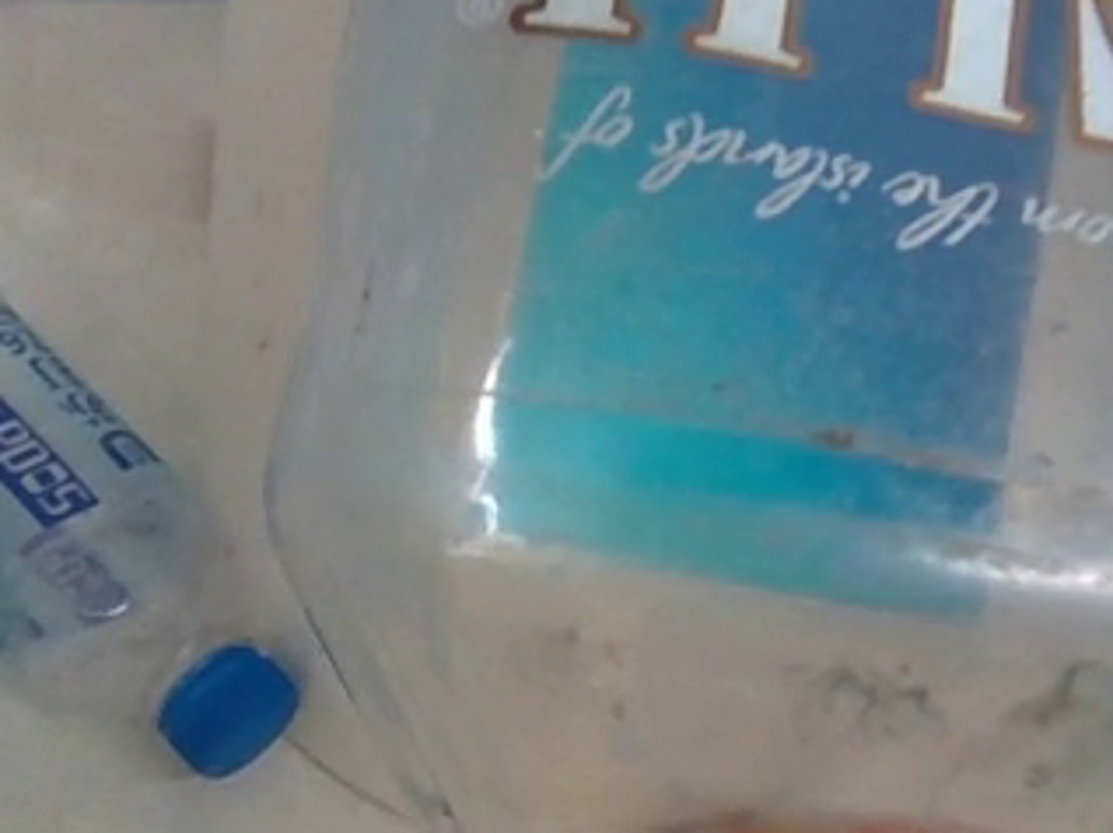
Question: Give the depth of the blue-capped bottle at pixel (71, 547) relative to the camera. Round it.
Answer: ~13 inches

Question: Quick check: the blue cap at pixel (232, 705) wider than 0.6 inches?
Answer: yes

